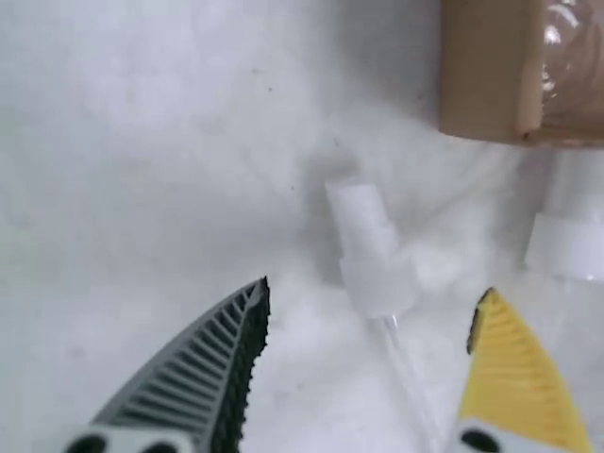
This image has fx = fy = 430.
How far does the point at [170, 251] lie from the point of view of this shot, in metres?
Close to 0.145m.
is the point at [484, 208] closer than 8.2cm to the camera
No
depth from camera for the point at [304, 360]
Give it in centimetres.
It's 15.4cm away.
